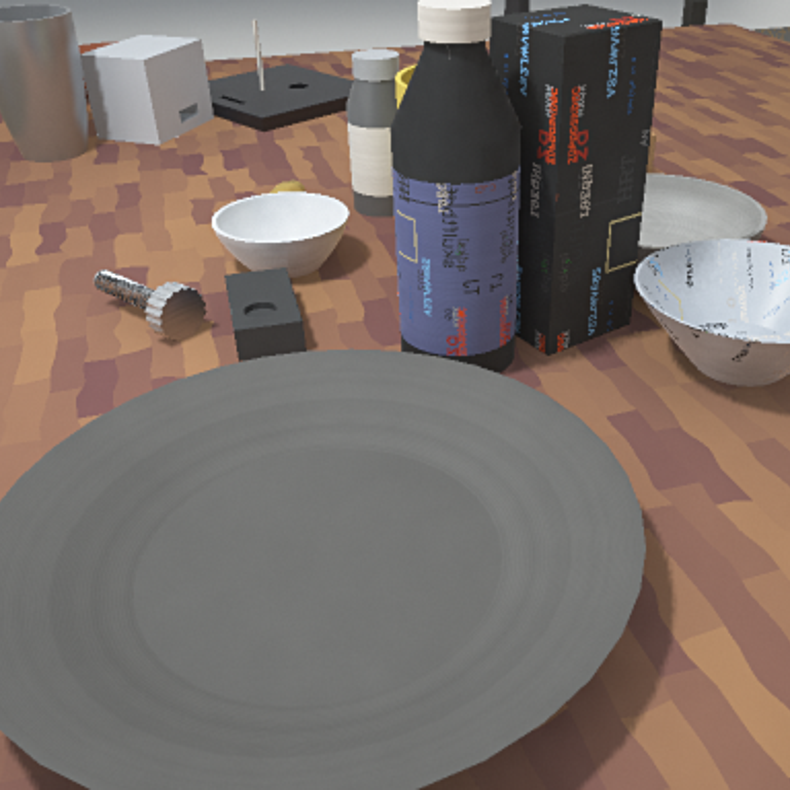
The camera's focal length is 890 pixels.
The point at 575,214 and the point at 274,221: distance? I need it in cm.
23
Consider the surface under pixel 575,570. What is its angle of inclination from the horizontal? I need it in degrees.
27
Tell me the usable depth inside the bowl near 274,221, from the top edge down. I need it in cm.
3
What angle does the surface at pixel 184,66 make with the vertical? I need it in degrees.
0
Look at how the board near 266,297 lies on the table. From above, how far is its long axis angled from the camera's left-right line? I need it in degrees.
77
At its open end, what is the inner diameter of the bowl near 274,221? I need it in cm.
8
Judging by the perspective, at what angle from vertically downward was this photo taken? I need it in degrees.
57
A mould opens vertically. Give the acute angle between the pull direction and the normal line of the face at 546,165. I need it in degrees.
90
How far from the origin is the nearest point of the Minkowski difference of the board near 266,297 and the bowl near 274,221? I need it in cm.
1
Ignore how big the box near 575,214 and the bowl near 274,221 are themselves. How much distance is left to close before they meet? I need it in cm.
10
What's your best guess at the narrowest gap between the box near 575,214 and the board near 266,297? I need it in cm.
10
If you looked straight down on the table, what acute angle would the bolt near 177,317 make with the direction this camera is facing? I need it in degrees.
47
